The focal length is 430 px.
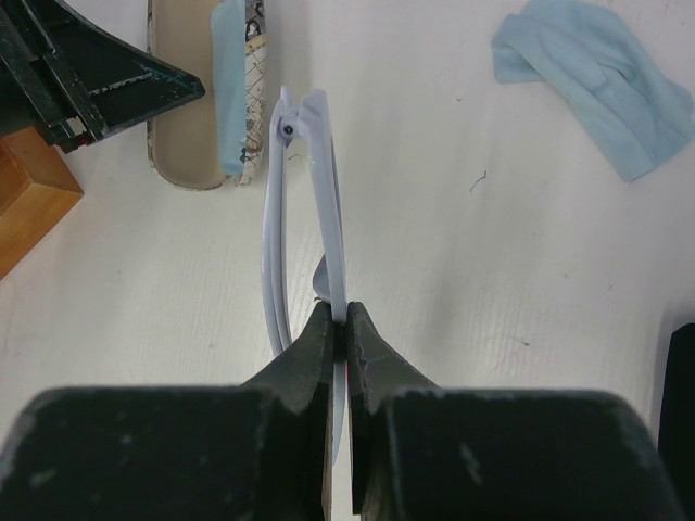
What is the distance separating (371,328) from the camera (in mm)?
116

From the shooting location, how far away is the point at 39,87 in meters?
0.230

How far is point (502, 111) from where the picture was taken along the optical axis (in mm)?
284

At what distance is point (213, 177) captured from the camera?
1.041 ft

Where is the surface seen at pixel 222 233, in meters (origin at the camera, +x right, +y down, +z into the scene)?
(-0.098, -0.022, 0.332)

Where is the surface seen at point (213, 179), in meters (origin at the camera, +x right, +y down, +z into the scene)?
(-0.100, -0.062, 0.317)

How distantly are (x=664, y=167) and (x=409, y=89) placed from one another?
0.169m

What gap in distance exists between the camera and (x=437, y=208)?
0.292 metres

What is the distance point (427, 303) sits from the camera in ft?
0.954

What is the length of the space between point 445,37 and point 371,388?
0.957 ft

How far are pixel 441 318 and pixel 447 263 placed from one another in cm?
3.8

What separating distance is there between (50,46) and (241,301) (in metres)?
0.194

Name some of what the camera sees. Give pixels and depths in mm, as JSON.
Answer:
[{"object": "light-blue cloth", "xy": [597, 71], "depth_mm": 261}, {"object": "case", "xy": [201, 98], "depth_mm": 322}]

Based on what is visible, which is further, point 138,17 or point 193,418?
point 138,17

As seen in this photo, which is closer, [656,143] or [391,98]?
[656,143]

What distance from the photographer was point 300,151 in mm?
320

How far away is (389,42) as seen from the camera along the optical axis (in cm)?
30.6

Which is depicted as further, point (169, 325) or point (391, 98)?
point (169, 325)
